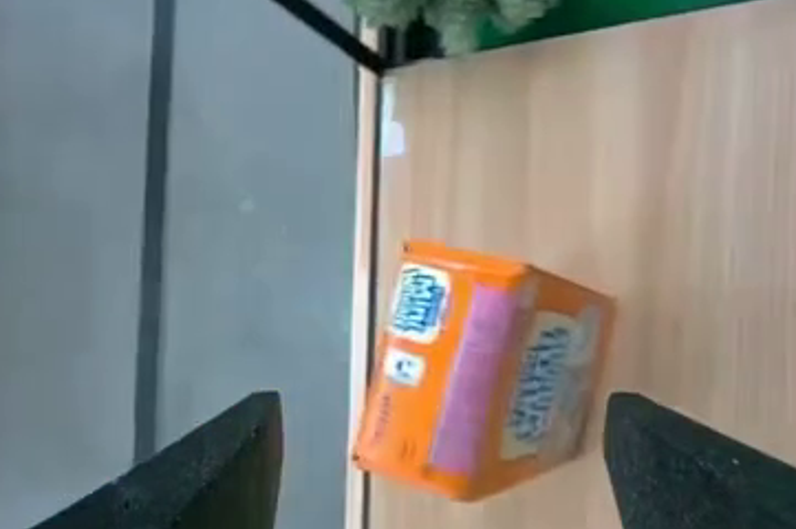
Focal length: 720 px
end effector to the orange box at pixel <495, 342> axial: 0.092 m
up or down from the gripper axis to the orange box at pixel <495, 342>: down
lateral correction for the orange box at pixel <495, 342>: right
